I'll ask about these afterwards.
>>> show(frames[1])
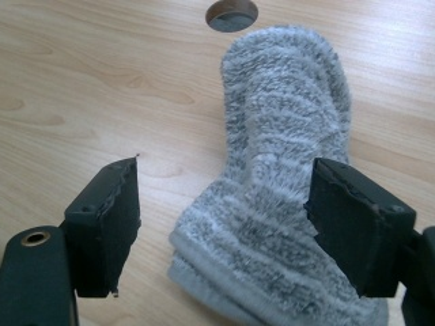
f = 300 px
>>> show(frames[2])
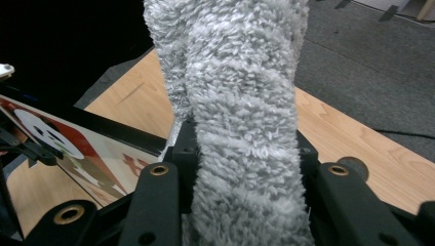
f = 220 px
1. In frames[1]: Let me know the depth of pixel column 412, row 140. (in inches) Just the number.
8.0
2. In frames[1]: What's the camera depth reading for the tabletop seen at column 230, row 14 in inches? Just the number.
11.0
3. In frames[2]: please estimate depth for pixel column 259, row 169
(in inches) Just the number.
2.7
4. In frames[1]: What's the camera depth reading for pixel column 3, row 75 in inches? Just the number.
10.9
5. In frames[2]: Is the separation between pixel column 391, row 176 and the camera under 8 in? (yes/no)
No
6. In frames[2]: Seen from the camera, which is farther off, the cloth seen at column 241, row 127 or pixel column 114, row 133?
pixel column 114, row 133
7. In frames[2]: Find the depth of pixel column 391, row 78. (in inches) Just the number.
43.3
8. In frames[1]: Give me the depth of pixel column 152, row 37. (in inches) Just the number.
10.9
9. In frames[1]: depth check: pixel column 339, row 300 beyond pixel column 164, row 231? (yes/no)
No
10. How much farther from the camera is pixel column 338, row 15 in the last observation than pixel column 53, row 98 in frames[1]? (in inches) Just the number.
43.7
